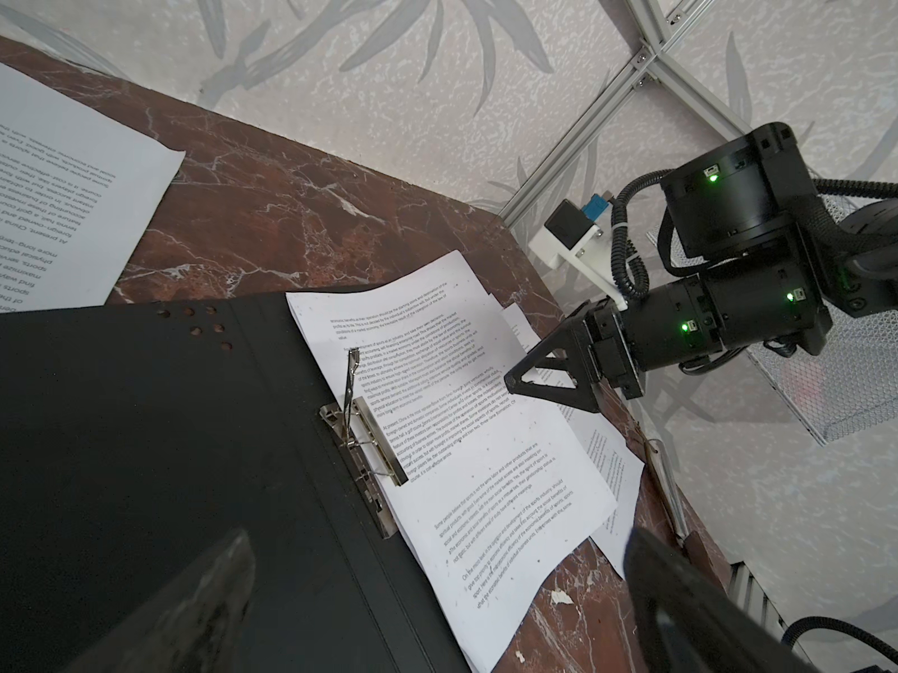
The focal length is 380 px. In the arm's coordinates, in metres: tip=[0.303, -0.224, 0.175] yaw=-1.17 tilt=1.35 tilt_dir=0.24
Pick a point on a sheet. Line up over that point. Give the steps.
Sheet: pixel (33, 188)
Where the gripper would land: (237, 664)
Gap right in the image ~ -0.216 m
Gap up in the image ~ 0.214 m
Image right, in the arm's axes = (cos(yaw), sin(yaw)) = (cos(-1.17), sin(-1.17)) = (0.390, -0.921)
Image up, in the arm's axes = (-sin(yaw), cos(yaw)) = (0.921, 0.390)
Move = gap right * image right + gap up * image up = -0.216 * (0.390, -0.921) + 0.214 * (0.921, 0.390) = (0.113, 0.282) m
Target = tip + move = (0.303, -0.224) + (0.113, 0.282) = (0.416, 0.058) m
Distance to move = sqrt(0.113**2 + 0.282**2) = 0.304 m
Lined up before moving (within 0.02 m)? 0.304 >= 0.02, so no
